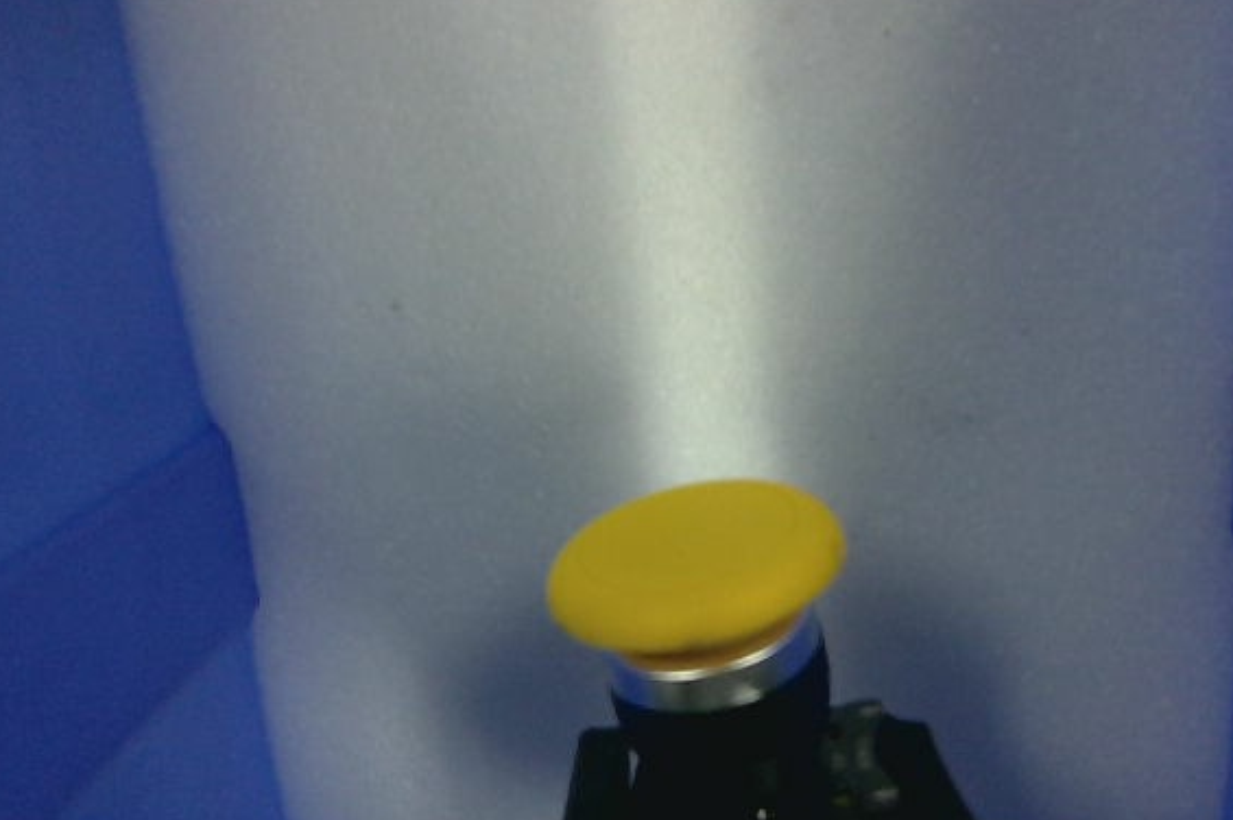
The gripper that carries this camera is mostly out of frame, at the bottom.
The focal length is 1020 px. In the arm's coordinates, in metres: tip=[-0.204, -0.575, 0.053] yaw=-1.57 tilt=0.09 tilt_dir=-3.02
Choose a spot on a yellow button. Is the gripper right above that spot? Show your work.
Yellow button: pixel (688, 570)
Where the gripper would land: (751, 788)
Error right in the picture ≈ -0.009 m
Error up in the picture ≈ 0.041 m
Picture right, in the arm's axes = (cos(yaw), sin(yaw)) = (cos(-1.57), sin(-1.57)) = (0.001, -1.000)
Picture up, in the arm's axes = (-sin(yaw), cos(yaw)) = (1.000, 0.001)
Move = error right × picture right + error up × picture up = -0.009 × (0.001, -1.000) + 0.041 × (1.000, 0.001) = (0.041, 0.009) m
Target = tip + move = (-0.204, -0.575) + (0.041, 0.009) = (-0.163, -0.566) m
Length of the move = √(0.041² + 0.009²) = 0.042 m
Lined up (within 0.02 m)? 0.042 ≥ 0.02, so no
